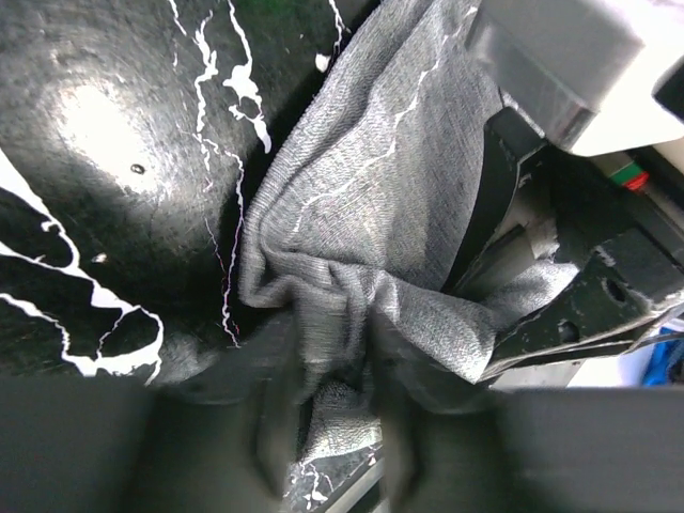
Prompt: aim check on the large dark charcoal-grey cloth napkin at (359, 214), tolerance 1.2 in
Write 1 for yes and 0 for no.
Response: 1

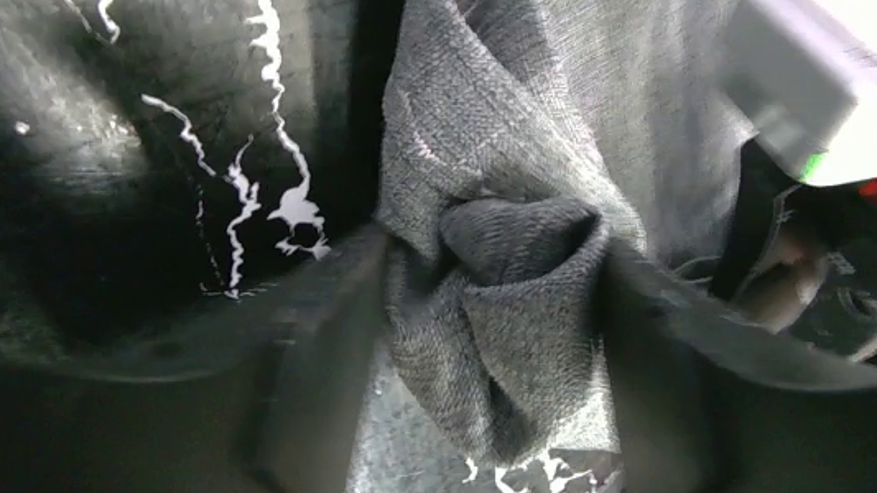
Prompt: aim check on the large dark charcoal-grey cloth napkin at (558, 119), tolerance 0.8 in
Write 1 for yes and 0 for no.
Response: 0

